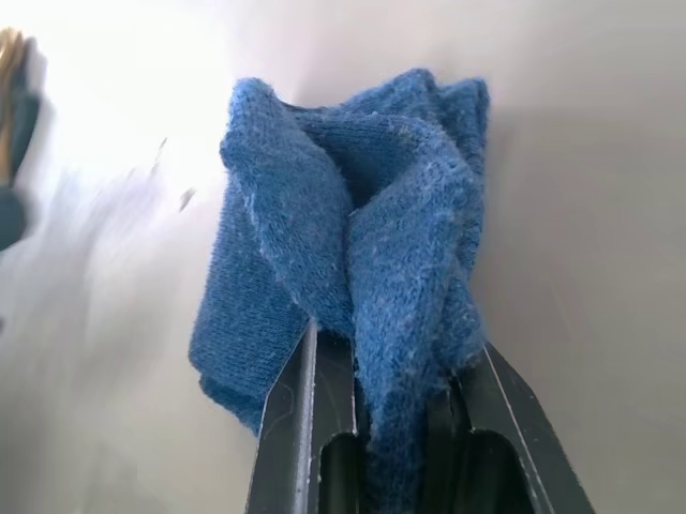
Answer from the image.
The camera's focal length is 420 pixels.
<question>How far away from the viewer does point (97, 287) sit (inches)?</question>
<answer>Roughly 8.9 inches from the viewpoint.</answer>
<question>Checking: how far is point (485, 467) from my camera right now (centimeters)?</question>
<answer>The depth is 5.8 centimeters.</answer>
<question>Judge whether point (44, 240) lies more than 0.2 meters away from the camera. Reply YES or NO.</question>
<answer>YES</answer>
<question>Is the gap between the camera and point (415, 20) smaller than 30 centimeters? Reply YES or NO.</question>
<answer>YES</answer>
